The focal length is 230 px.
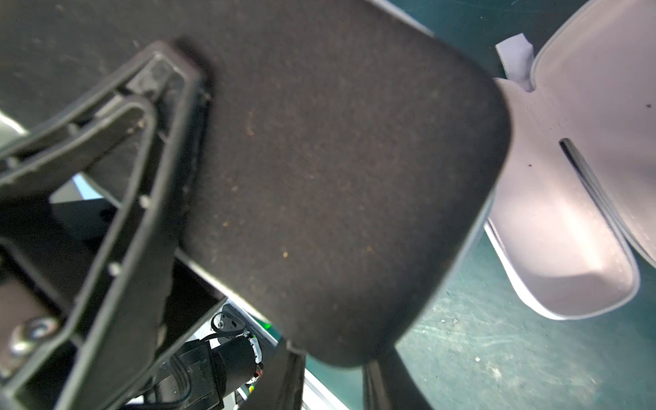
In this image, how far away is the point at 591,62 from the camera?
171 millimetres

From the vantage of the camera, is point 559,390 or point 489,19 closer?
point 559,390

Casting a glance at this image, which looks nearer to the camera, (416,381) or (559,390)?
(559,390)

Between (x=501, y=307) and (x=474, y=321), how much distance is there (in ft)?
0.09

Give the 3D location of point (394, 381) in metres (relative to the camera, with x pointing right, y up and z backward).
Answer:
(0.018, -0.045, -0.065)

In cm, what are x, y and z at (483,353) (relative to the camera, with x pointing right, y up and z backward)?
(14.1, -12.5, -21.6)

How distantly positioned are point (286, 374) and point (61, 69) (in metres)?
0.10

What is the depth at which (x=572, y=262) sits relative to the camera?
7.15 inches

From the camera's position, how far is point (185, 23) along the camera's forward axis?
5.7 centimetres

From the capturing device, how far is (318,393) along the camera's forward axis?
0.32 metres

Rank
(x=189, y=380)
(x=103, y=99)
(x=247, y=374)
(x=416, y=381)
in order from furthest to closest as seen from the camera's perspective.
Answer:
(x=247, y=374) > (x=189, y=380) > (x=416, y=381) > (x=103, y=99)

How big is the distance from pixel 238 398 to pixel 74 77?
50.4 centimetres

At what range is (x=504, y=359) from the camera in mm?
206

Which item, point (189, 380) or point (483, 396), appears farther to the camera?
point (189, 380)

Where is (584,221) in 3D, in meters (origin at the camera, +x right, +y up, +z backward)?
(0.198, -0.012, -0.178)

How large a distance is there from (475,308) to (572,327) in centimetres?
6.3

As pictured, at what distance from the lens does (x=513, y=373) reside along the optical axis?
0.665 feet

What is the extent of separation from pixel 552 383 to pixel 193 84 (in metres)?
0.29

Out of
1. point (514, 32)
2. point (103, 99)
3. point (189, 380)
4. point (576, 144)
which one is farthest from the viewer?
point (189, 380)

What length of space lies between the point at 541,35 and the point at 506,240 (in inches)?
6.89

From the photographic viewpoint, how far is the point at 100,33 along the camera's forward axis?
6.2 centimetres

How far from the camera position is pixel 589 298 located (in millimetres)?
175

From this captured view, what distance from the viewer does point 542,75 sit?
0.630 feet
